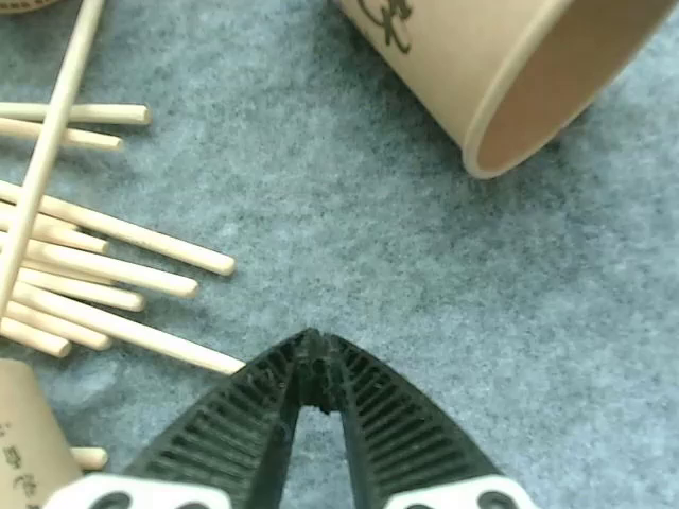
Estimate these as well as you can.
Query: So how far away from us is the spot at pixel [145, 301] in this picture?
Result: 0.143 metres
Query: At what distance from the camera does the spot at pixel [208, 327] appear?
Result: 0.144 metres
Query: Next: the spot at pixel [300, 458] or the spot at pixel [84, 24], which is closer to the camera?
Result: The spot at pixel [300, 458]
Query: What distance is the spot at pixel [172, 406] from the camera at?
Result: 0.141 metres
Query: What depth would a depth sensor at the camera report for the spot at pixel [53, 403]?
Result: 0.145 metres
